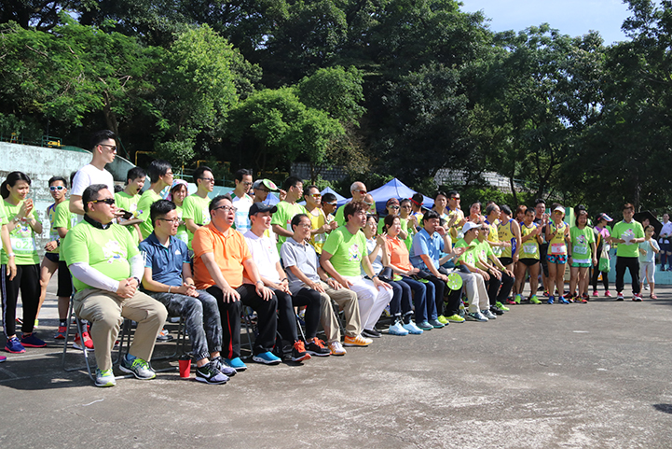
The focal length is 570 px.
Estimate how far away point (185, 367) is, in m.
4.703
